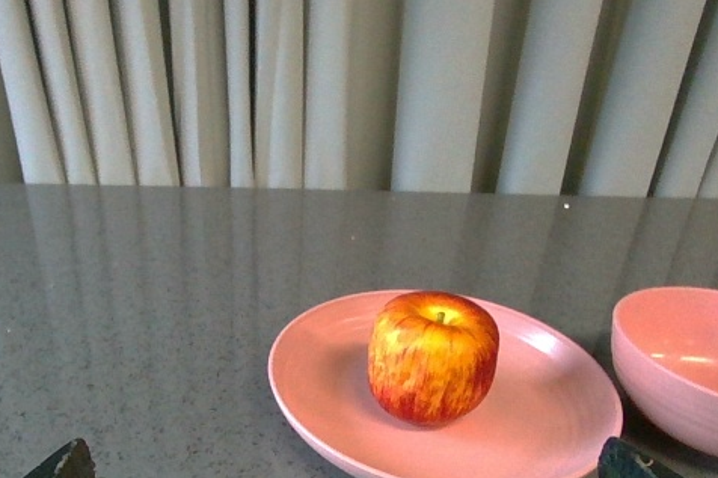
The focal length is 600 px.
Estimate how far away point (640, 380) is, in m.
0.309
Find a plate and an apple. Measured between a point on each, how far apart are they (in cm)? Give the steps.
Plate: at (524, 450), depth ~ 32.0 cm
Apple: at (433, 355), depth ~ 29.9 cm
Offset across the image ~ 7.5 cm
Depth offset = 32.0 - 29.9 = 2.1 cm
Distance = sqrt(offset across the image**2 + depth offset**2) = sqrt(7.5**2 + 2.1**2) = 7.8 cm
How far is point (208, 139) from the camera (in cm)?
70.9
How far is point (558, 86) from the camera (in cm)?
65.3
